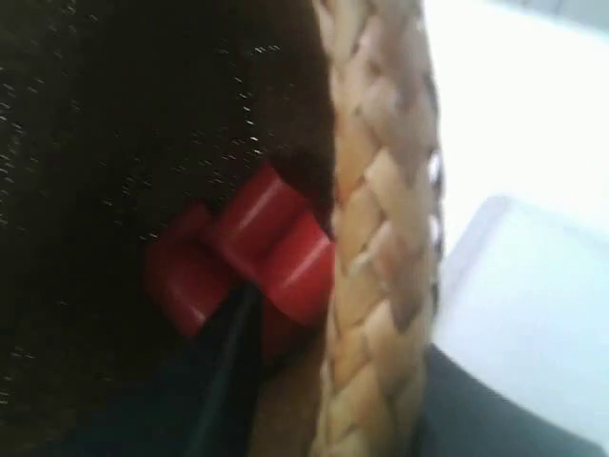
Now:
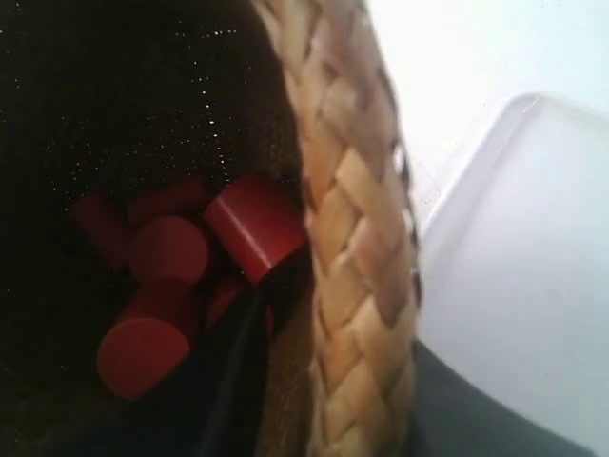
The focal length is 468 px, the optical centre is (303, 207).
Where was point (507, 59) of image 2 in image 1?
[483, 164]
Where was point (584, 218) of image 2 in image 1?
[541, 299]
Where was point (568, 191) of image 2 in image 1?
[529, 276]
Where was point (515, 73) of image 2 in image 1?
[489, 176]
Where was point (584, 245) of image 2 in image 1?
[540, 321]
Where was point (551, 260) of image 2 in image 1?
[513, 332]
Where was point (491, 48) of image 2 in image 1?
[470, 154]
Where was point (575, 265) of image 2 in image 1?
[532, 337]
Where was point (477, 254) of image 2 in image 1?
[455, 325]
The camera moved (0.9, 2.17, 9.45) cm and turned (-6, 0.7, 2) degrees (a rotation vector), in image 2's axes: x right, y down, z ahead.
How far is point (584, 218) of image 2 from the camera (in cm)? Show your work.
Match in image 1: (541, 299)
Lens distortion: small
With the camera's turn undone = (541, 299) rotated by (6, -0.7, -2) degrees = (533, 241)
Parallax in x = 533 − 584 = -51 px
Pixels from centre = 533 − 303 = 230 px
Depth = (focal length × move right − pixels from centre × move ahead) ÷ parallax = (468 × 0.9 − 230 × 9.45) ÷ (-51) = (421.2 − 2173.5) ÷ (-51) = -1752.3 ÷ (-51) = 34.4 cm
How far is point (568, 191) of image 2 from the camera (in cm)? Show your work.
Match in image 1: (529, 276)
Lens distortion: small
With the camera's turn undone = (529, 276) rotated by (6, -0.7, -2) degrees = (521, 219)
Parallax in x = 521 − 568 = -47 px
Pixels from centre = 521 − 303 = 218 px
Depth = (focal length × move right − pixels from centre × move ahead) ÷ parallax = (468 × 0.9 − 218 × 9.45) ÷ (-47) = (421.2 − 2060.1) ÷ (-47) = -1638.9 ÷ (-47) = 34.9 cm
